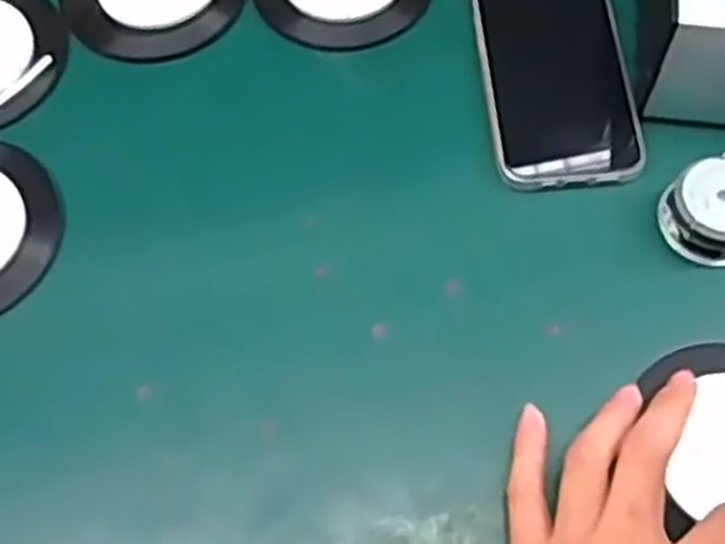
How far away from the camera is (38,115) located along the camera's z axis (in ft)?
1.636

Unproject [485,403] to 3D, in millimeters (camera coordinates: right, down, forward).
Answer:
(56, 59, 432)

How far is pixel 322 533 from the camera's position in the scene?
1.350ft

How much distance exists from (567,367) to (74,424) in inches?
8.82

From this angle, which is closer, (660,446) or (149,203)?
(660,446)

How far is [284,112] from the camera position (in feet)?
1.620

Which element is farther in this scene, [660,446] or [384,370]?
[384,370]

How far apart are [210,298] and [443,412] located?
0.122 meters

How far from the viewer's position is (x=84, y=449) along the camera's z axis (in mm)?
431

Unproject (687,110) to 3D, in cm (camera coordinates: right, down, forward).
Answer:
(16.6, -8.2, 47.8)

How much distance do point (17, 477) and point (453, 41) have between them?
0.300 meters

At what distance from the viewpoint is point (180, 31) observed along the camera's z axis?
52.8cm

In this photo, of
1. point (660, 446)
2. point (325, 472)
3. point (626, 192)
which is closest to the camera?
point (660, 446)

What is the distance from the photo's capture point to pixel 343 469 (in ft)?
1.388

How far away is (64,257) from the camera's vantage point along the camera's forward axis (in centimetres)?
47.1

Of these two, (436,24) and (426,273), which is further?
(436,24)

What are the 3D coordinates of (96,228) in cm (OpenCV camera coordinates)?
(-12.9, -2.2, 47.3)

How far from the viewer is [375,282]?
0.456 m

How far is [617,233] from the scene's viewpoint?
462 mm

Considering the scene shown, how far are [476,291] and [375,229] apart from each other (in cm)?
5.9

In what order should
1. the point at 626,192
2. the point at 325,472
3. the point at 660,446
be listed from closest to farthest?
the point at 660,446, the point at 325,472, the point at 626,192

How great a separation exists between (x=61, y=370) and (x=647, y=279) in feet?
0.918

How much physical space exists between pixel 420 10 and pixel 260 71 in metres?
0.096
